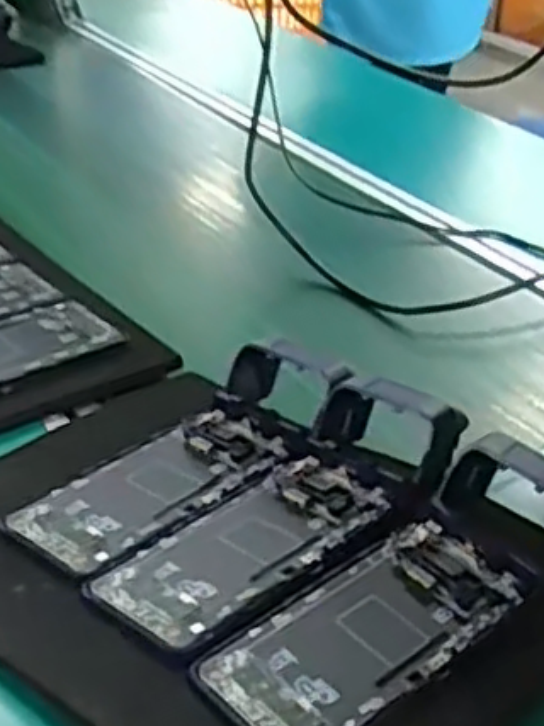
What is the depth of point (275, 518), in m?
0.521
